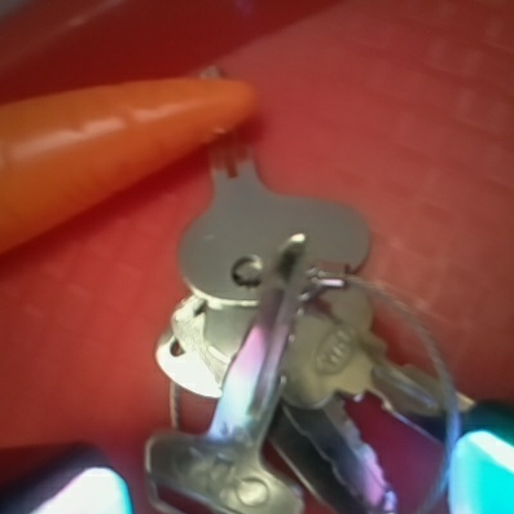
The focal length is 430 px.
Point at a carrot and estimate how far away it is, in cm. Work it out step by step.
Pixel: (38, 153)
Opposite edges: (36, 99), (82, 211)
Apparent span = √((82 - 36)² + (211 - 99)²) = 121 px
Physical span ≈ 2.0 cm
Depth = focal length × physical span / apparent span = 430 × 2.0 / 121 = 7.1 cm
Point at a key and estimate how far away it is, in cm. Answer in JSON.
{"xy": [264, 253], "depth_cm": 7.7}
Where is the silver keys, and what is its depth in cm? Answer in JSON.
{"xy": [284, 387], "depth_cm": 7.4}
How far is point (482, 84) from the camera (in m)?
0.075
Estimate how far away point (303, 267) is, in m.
0.075
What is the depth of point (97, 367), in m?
0.083
